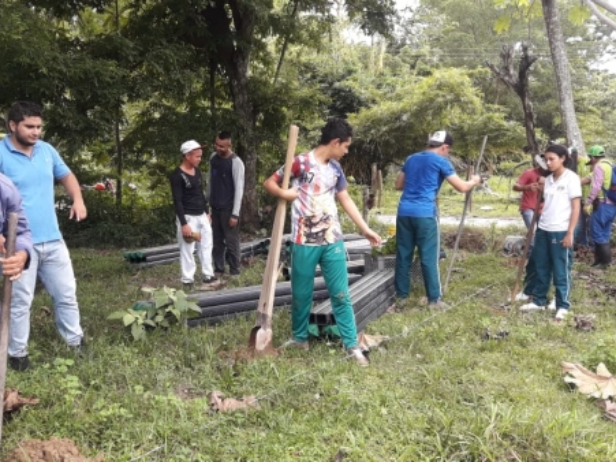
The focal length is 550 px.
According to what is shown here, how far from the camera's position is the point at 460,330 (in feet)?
16.4

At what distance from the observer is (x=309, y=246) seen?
13.6 ft

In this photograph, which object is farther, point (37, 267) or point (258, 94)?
point (258, 94)

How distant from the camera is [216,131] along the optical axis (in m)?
9.83

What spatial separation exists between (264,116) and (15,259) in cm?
891

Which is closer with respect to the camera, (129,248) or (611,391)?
(611,391)

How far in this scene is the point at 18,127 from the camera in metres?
3.57

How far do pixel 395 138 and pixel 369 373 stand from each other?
12.8 metres

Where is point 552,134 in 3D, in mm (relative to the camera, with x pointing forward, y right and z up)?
(27434, 11721, 4636)

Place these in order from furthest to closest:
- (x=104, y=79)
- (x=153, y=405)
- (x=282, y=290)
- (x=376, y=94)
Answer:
1. (x=376, y=94)
2. (x=104, y=79)
3. (x=282, y=290)
4. (x=153, y=405)

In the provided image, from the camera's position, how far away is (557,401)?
3587 millimetres

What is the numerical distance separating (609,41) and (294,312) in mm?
31595

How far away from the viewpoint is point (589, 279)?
7.36m

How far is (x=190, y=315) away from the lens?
4.87 metres

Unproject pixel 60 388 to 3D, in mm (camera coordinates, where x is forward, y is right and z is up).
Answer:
(3437, -1587, -1013)

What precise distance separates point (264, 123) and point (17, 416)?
8.56m

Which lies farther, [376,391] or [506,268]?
[506,268]

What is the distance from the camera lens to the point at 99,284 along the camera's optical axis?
22.4 ft

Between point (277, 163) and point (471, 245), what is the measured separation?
13.6 ft

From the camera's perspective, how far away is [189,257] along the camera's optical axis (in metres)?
6.30

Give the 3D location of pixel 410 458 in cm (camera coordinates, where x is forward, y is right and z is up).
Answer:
(286, 52, -116)

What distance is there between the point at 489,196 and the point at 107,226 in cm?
1581

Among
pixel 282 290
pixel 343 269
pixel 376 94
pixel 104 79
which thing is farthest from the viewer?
pixel 376 94
